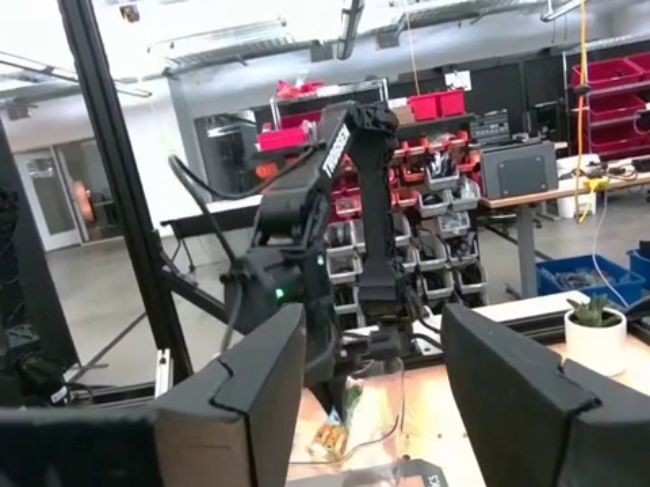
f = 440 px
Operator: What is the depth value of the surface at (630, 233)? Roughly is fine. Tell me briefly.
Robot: About 3.4 meters.
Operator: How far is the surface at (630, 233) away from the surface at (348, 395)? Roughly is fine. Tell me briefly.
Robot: That's roughly 3.7 meters.
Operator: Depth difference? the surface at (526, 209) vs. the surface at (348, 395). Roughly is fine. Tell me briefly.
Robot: Looks like 2.0 meters.
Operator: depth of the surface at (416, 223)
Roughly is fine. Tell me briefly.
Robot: Roughly 2.4 meters from the viewpoint.
